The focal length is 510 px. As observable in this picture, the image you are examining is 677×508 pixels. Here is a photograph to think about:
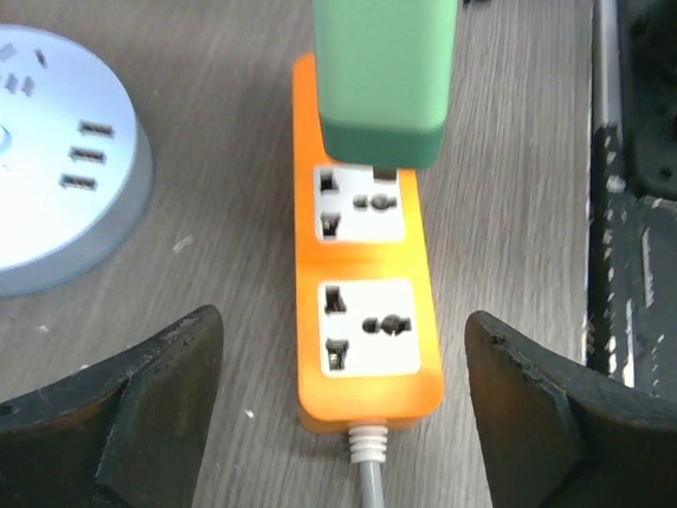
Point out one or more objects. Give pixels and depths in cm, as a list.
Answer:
- orange plastic socket strip (367, 314): 17.8 cm
- green plastic USB plug (385, 65): 9.3 cm

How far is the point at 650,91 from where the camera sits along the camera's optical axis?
263 mm

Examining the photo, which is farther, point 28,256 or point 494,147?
point 494,147

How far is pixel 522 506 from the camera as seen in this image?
0.098 meters

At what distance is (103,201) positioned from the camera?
0.629ft

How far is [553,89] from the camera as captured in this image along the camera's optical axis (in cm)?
27.3

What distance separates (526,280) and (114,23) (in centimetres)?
24.3

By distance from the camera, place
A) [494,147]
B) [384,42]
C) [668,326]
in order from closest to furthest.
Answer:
[384,42]
[668,326]
[494,147]

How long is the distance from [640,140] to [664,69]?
0.052 metres

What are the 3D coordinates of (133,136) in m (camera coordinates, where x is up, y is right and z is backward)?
(0.046, -0.081, -0.203)

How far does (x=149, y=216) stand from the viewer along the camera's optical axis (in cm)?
22.2

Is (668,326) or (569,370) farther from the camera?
(668,326)

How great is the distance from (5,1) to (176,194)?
0.496 ft

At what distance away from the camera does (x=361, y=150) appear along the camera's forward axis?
0.362ft

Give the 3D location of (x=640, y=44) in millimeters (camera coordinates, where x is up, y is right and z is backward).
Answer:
(116, 167, -277)

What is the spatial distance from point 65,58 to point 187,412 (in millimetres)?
168

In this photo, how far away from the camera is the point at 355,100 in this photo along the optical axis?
10.0 cm

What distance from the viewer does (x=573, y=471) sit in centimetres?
7.6
